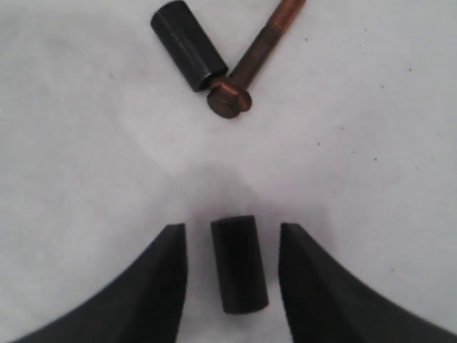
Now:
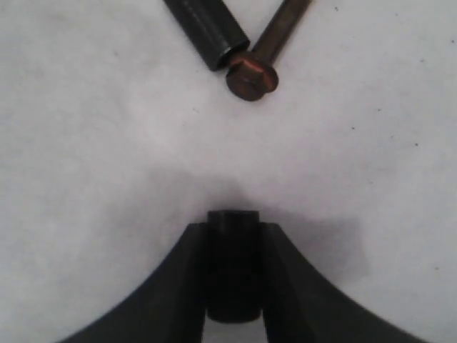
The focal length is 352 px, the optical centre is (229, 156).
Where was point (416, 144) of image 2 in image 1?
[375, 159]
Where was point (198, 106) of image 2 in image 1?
[182, 122]
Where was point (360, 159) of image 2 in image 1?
[325, 171]
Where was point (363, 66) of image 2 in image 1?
[329, 90]
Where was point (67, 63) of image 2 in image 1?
[68, 82]
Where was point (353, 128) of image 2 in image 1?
[319, 143]
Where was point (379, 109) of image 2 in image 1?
[342, 127]
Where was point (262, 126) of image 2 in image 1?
[238, 140]
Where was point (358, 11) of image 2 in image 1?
[324, 42]
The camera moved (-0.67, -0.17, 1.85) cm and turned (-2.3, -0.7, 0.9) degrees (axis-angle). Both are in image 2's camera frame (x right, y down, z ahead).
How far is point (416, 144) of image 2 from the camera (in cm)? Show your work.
Same point in image 1: (375, 159)
Lens distortion: small
With the camera's turn undone = (375, 159) rotated by (2.3, 0.7, -0.9) degrees = (380, 143)
Disparity in x = 380 − 416 = -36 px
Pixels from centre = 380 − 229 = 151 px
Depth = (focal length × move right − pixels from centre × move ahead) ÷ disparity = (352 × (-0.67) − 151 × 1.85) ÷ (-36) = (-235.84 − 279.35) ÷ (-36) = -515.19 ÷ (-36) = 14.3 cm
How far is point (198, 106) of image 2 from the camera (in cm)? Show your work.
Same point in image 1: (182, 122)
Lens distortion: small
With the camera's turn undone = (182, 122) rotated by (2.3, 0.7, -0.9) degrees = (186, 108)
Disparity in x = 186 − 198 = -12 px
Pixels from centre = 186 − 229 = -43 px
Depth = (focal length × move right − pixels from centre × move ahead) ÷ disparity = (352 × (-0.67) − (-43) × 1.85) ÷ (-12) = (-235.84 − (-79.55)) ÷ (-12) = -156.29 ÷ (-12) = 13.0 cm
